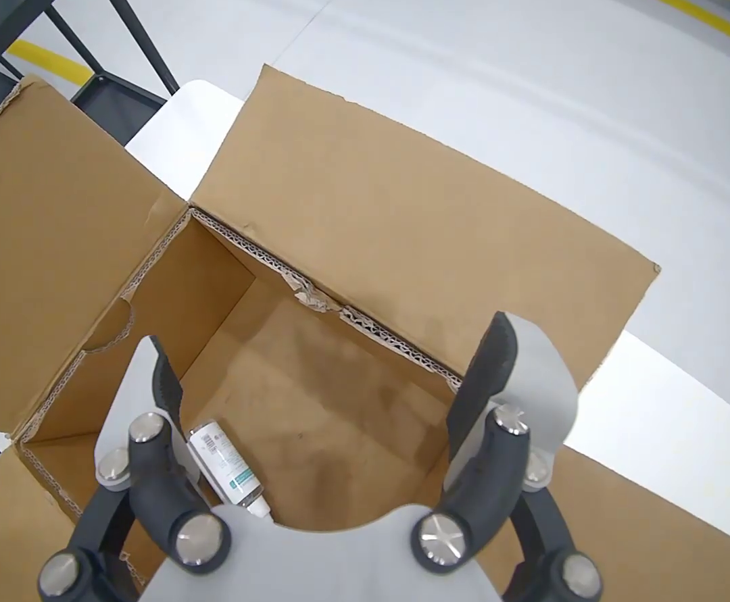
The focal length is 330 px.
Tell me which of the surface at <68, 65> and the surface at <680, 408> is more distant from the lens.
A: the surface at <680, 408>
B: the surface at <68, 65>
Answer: B
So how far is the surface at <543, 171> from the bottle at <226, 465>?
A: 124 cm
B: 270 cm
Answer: A
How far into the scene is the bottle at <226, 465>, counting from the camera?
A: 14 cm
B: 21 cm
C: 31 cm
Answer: C
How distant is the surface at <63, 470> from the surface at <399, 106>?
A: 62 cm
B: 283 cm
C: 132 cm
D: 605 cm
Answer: C
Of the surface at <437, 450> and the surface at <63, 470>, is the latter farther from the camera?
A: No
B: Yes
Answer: A
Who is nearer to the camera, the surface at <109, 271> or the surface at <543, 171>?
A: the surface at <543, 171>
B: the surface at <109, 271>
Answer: B
